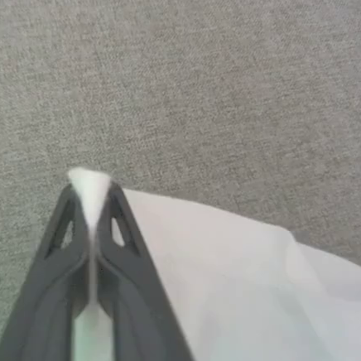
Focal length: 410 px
The camera's distance to point (128, 40) comes out to 15.5cm.
Along the camera's viewing axis, point (352, 357) is 14.0cm out.
The camera sees point (293, 305) at a depth of 14.0cm.
Point (105, 23) lies at roughly 15.5cm from the camera.
